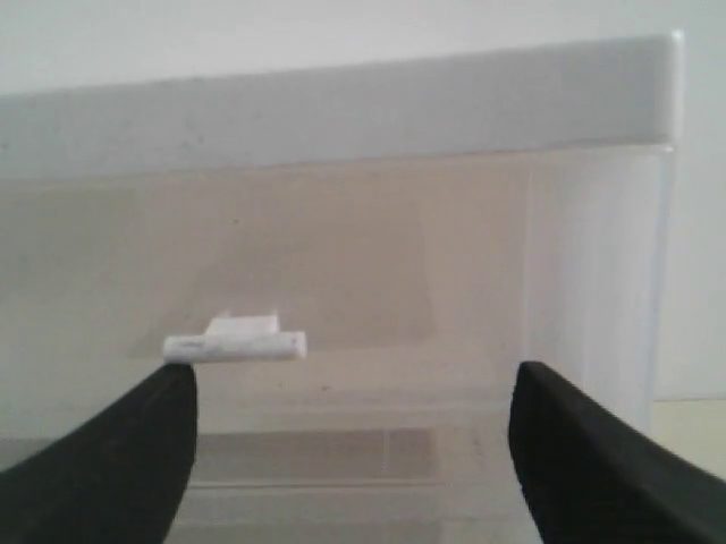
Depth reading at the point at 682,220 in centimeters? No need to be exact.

36

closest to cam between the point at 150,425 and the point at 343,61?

point at 150,425

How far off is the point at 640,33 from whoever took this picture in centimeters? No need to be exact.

32

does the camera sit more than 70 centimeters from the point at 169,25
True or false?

false

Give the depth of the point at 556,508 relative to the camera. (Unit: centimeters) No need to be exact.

10

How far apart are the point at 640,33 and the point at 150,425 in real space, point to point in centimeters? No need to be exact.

33

